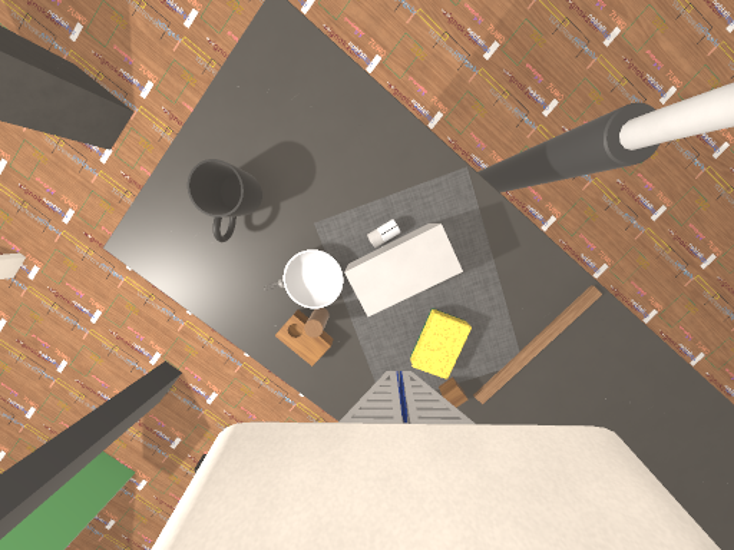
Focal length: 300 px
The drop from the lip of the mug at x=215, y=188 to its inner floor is 8.1cm.
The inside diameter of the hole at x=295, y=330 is 2.5cm.
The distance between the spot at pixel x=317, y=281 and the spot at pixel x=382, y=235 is 13.8cm.
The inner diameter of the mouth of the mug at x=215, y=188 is 7.2cm.
